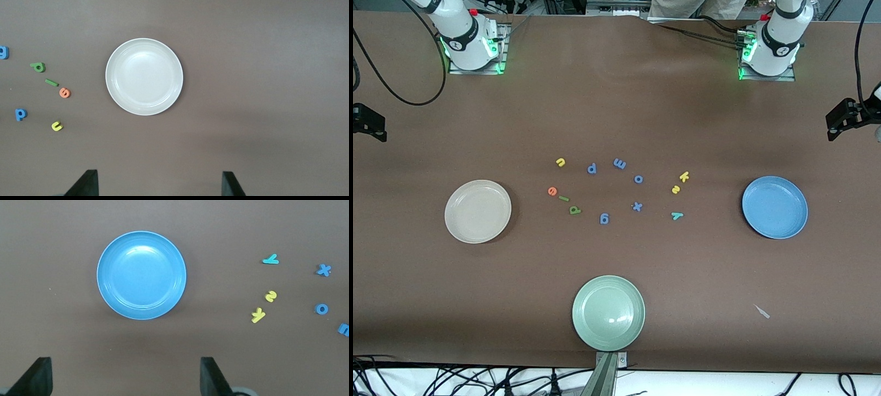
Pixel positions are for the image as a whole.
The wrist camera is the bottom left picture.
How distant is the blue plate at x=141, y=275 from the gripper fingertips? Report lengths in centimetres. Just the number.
41.1
